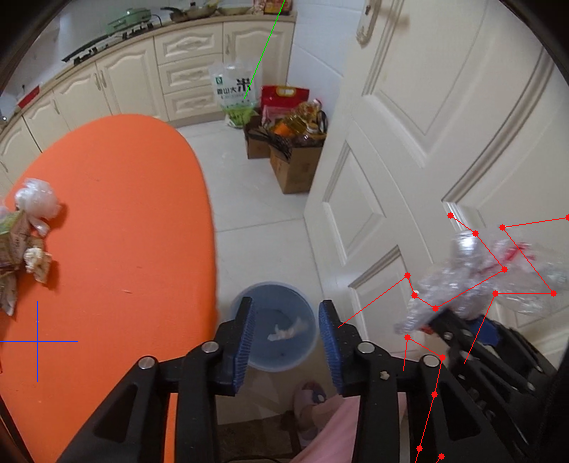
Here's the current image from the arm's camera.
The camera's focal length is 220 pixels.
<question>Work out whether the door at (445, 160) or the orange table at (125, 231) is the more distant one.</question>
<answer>The door sits farther back.</answer>
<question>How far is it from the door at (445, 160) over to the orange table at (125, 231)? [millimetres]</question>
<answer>About 372 mm, straight-line.</answer>
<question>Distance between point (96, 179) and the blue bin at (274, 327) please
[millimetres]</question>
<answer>The distance is about 658 mm.</answer>
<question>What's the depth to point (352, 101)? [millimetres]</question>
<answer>It's about 462 mm away.</answer>
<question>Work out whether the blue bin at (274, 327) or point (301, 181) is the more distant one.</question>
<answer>Point (301, 181) lies farther out.</answer>
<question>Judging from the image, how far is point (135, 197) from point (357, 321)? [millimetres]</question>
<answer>Somewhere around 619 mm.</answer>
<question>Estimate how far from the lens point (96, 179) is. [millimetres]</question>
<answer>About 141 mm.</answer>
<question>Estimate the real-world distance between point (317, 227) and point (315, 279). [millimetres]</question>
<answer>Best guess: 204 mm.</answer>
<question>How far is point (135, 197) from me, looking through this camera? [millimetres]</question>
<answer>136 mm from the camera.</answer>
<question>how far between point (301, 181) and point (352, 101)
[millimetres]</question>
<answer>Somewhere around 557 mm.</answer>
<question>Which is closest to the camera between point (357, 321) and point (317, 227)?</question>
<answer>Point (357, 321).</answer>
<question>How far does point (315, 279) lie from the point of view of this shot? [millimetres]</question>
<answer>About 913 mm.</answer>
